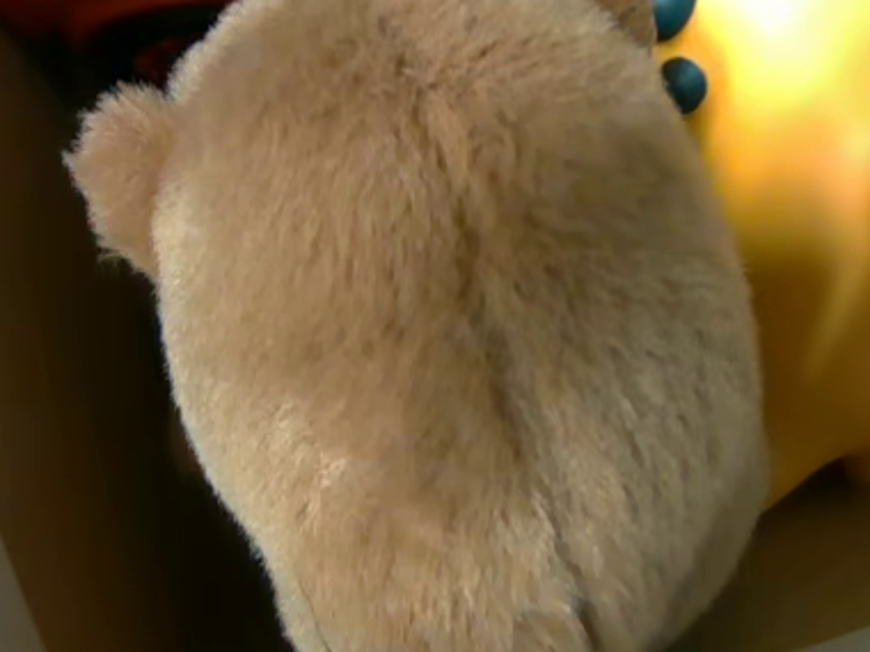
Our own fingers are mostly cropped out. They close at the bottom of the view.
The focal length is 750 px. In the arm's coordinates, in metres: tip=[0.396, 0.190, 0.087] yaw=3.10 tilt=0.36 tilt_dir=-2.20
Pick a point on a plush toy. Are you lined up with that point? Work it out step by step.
Plush toy: at (459, 348)
Where the gripper would land: (393, 452)
Error right in the image ≈ -0.005 m, ignoring height (the point only appears right of the landing spot because of the viewpoint)
Error up in the image ≈ 0.040 m
Image right, in the arm's axes = (cos(yaw), sin(yaw)) = (cos(3.10), sin(3.10)) = (-0.999, 0.042)
Image up, in the arm's axes = (-sin(yaw), cos(yaw)) = (-0.042, -0.999)
Move = error right × image right + error up × image up = -0.005 × (-0.999, 0.042) + 0.040 × (-0.042, -0.999) = (0.003, -0.040) m
Target = tip + move = (0.396, 0.190) + (0.003, -0.040) = (0.399, 0.150) m
Length of the move = √(0.003² + (-0.040)²) = 0.040 m
Lined up (within 0.02 m)? 0.040 ≥ 0.02, so no
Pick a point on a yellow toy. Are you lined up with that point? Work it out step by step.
Yellow toy: at (845, 234)
Where the gripper would land: (393, 452)
Error right in the image ≈ 0.071 m
Error up in the image ≈ 0.053 m
Image right, in the arm's axes = (cos(yaw), sin(yaw)) = (cos(3.10), sin(3.10)) = (-0.999, 0.042)
Image up, in the arm's axes = (-sin(yaw), cos(yaw)) = (-0.042, -0.999)
Move = error right × image right + error up × image up = 0.071 × (-0.999, 0.042) + 0.053 × (-0.042, -0.999) = (-0.073, -0.050) m
Target = tip + move = (0.396, 0.190) + (-0.073, -0.050) = (0.323, 0.140) m
Length of the move = √((-0.073)² + (-0.050)²) = 0.088 m
Lined up (within 0.02 m)? 0.088 ≥ 0.02, so no
